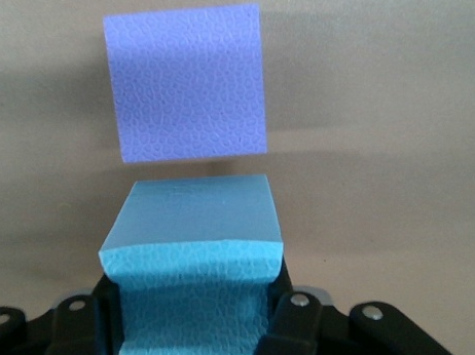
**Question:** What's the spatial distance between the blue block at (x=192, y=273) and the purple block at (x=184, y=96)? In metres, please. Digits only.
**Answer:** 0.065

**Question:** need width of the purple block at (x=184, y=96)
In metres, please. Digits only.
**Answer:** 0.058

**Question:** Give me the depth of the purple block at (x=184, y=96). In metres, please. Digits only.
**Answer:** 0.155

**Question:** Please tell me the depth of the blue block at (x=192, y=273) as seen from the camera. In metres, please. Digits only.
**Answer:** 0.126

